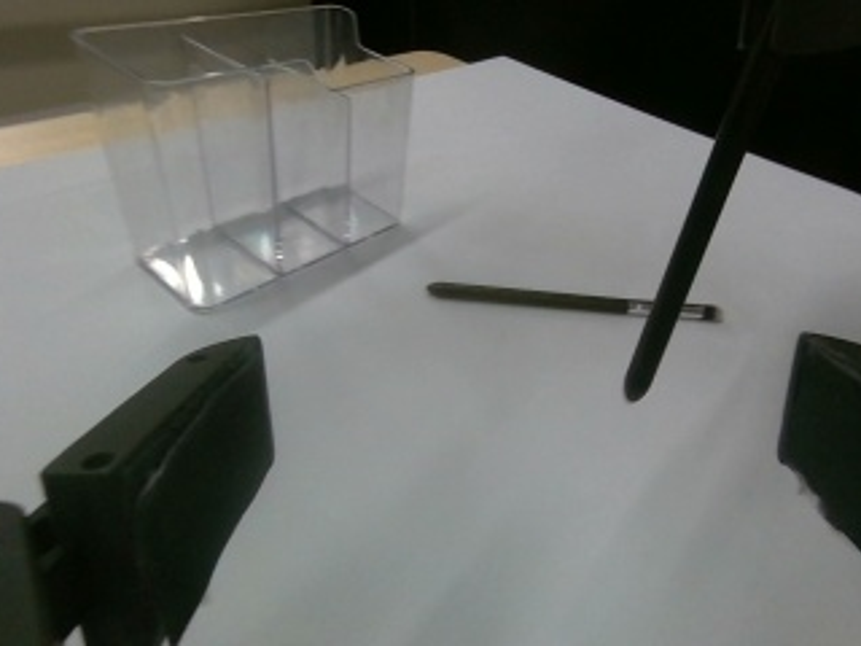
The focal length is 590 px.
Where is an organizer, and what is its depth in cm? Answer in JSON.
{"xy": [254, 111], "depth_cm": 22.0}
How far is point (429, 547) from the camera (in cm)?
18.7
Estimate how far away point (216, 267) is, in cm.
24.6
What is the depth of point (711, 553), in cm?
20.0
